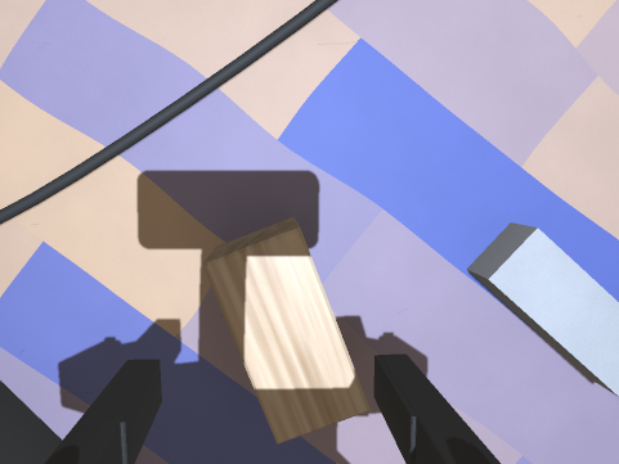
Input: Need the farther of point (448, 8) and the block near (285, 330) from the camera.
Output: point (448, 8)
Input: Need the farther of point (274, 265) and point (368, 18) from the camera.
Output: point (368, 18)
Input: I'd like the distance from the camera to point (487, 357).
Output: 221 millimeters
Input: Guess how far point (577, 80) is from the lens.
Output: 206 millimeters
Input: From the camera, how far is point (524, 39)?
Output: 201 millimeters
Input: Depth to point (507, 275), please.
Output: 194 millimeters
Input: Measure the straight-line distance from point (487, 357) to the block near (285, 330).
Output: 116 millimeters
